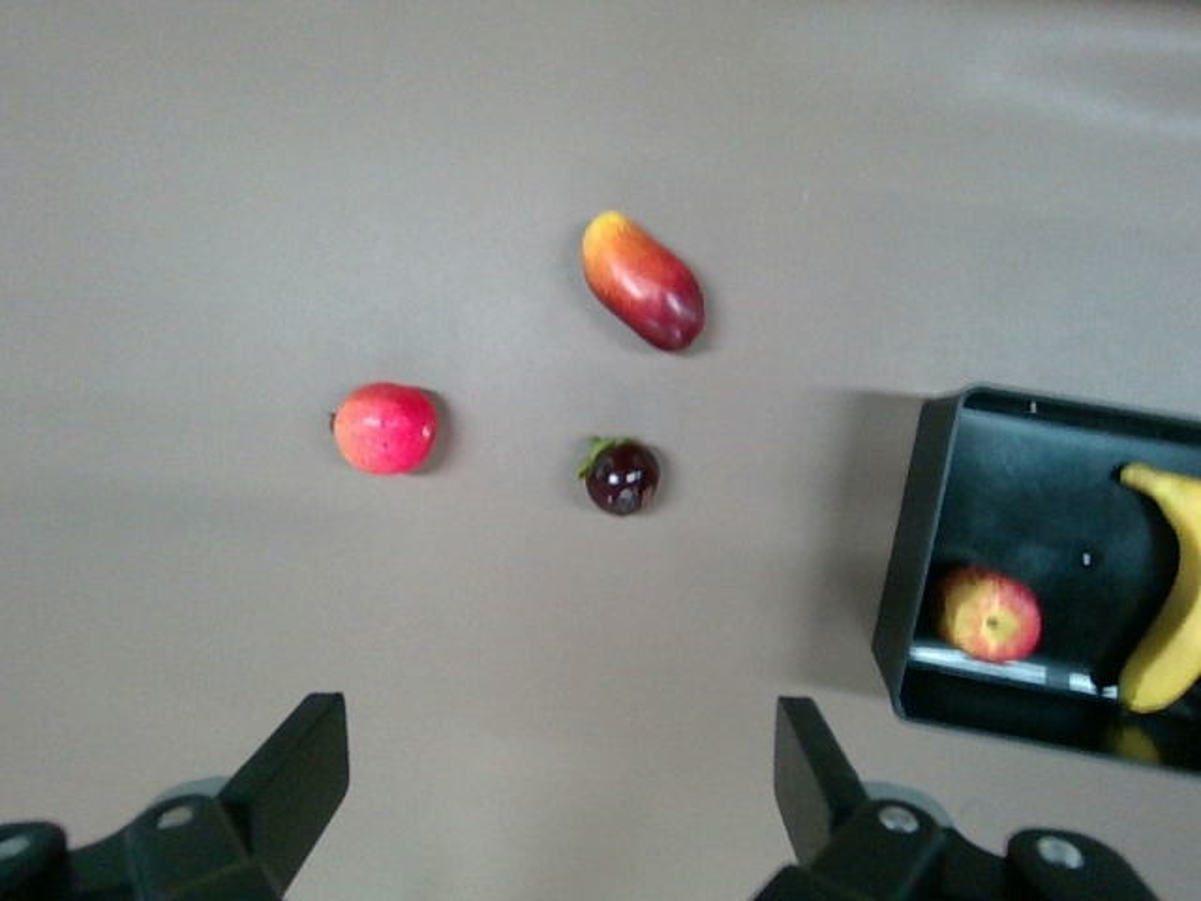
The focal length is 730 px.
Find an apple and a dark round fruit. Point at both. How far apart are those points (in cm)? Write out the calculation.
Apple: pixel (989, 618), depth ≈ 53.5 cm
Dark round fruit: pixel (620, 473), depth ≈ 56.4 cm
Gap across the image ≈ 29.3 cm
Depth gap = 56.4 - 53.5 = 2.9 cm
Total distance = sqrt(gap across the image^2 + depth gap^2) = sqrt(29.3^2 + 2.9^2) = 29.4 cm
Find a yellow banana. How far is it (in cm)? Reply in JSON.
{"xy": [1160, 671], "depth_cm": 54.4}
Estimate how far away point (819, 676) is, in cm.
61.9
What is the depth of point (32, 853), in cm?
9.5
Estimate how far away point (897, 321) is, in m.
0.581
